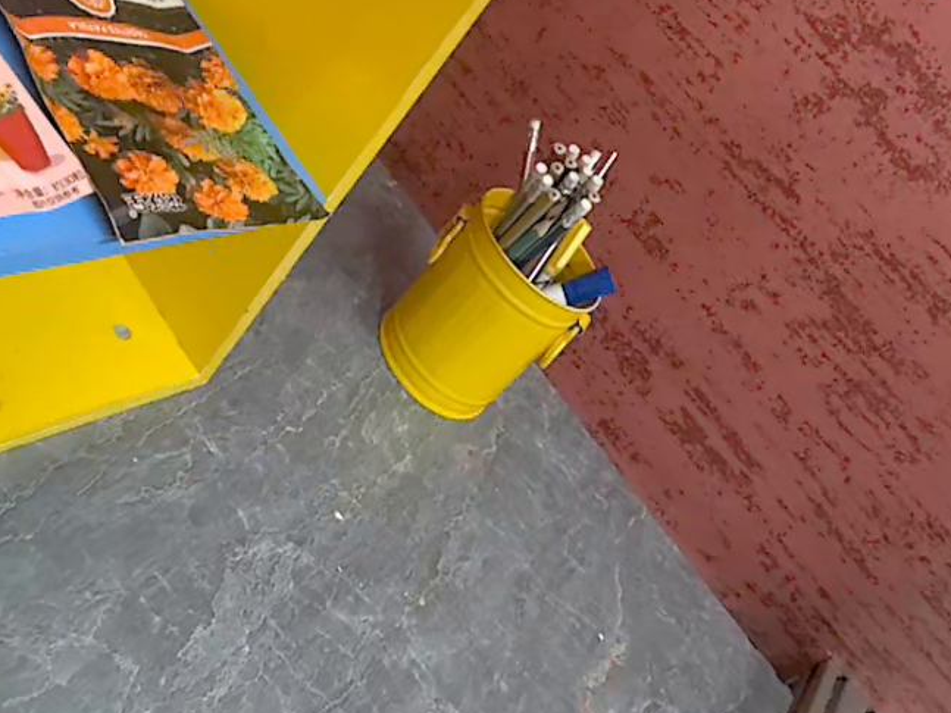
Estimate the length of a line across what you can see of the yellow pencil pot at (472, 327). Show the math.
Actual size ≈ 8.9 cm
Edges: (433, 255), (518, 375)
Apparent size = √((518 − 433)² + (375 − 255)²) = 147 px
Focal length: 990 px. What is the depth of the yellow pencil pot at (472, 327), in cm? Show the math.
Depth = focal length × actual size ÷ apparent size = 990 × 8.9 ÷ 147 = 59.9 cm
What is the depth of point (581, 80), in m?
0.755
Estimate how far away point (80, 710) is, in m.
0.409
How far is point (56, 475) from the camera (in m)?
0.468
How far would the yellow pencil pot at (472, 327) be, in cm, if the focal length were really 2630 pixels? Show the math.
Depth = focal length × actual size ÷ apparent size = 2630 × 8.9 ÷ 147 = 159.2 cm
